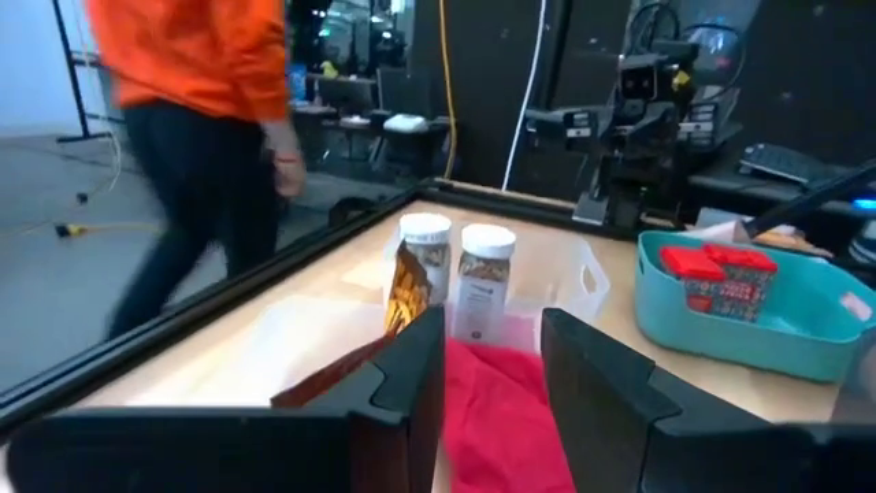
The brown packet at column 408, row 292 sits 17.7 centimetres from the gripper's fingertips.
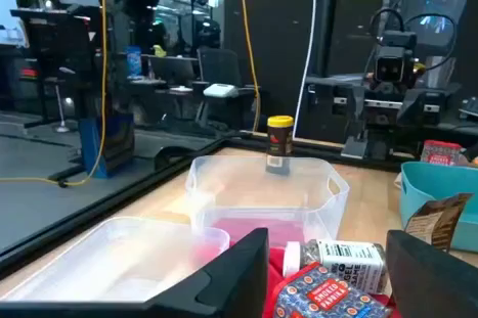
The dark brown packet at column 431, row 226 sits 24.1 centimetres from the gripper's fingertips.
